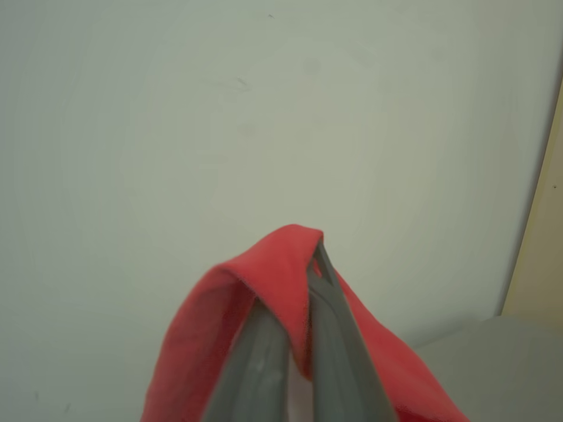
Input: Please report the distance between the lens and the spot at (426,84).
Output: Roughly 47.9 cm.
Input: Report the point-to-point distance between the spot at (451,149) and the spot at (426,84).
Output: Roughly 14.3 cm in a straight line.
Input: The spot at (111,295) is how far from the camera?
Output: That's 40.0 cm.
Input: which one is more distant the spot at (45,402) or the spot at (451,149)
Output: The farther one is the spot at (451,149).
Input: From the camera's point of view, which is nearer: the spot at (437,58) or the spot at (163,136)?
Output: The spot at (163,136) is closer.
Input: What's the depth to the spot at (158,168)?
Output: I'd say 38.7 cm.
